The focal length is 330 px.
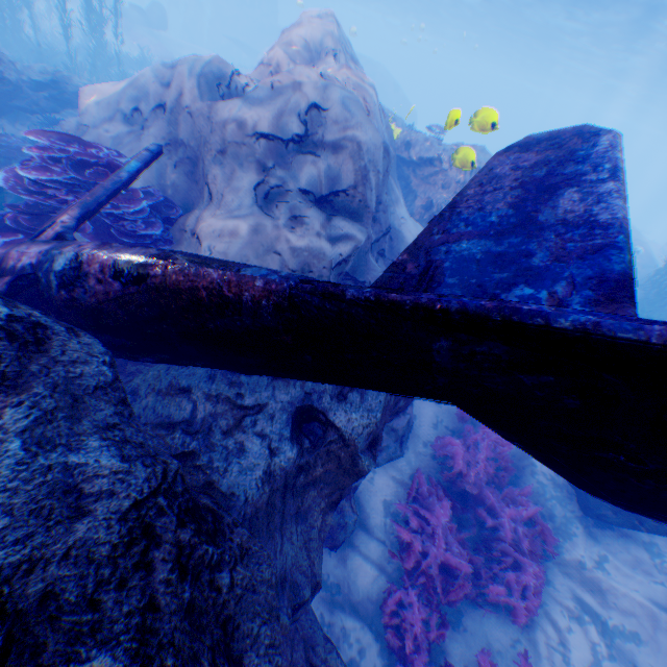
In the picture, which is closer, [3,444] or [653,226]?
[3,444]

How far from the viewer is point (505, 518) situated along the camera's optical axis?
20.5ft

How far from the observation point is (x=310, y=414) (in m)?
3.68

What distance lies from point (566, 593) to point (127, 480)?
790 centimetres

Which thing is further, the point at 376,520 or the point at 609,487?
the point at 376,520

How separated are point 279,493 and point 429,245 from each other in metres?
2.77

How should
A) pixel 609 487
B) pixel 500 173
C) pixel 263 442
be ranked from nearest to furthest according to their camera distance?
pixel 609 487, pixel 500 173, pixel 263 442

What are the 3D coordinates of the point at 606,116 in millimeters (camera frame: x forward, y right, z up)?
(60375, 49338, 39338)

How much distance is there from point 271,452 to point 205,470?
0.61 meters

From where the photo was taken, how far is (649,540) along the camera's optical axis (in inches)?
266

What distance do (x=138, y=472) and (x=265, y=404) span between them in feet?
5.23

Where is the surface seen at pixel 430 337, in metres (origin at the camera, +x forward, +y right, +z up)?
(1.47, 0.43, -0.02)

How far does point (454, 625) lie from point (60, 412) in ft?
22.0

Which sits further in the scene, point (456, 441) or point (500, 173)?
point (456, 441)

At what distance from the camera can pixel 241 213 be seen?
543cm

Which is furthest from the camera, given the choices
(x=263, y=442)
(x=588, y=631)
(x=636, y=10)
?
(x=636, y=10)

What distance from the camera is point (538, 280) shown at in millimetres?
1927

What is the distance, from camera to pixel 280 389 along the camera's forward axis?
366cm

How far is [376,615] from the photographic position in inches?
211

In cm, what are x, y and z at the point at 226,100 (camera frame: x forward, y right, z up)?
(602, -193, 420)

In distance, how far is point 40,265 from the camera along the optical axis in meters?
3.15

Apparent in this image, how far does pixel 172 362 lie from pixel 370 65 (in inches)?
1820

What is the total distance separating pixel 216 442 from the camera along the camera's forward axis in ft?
10.4
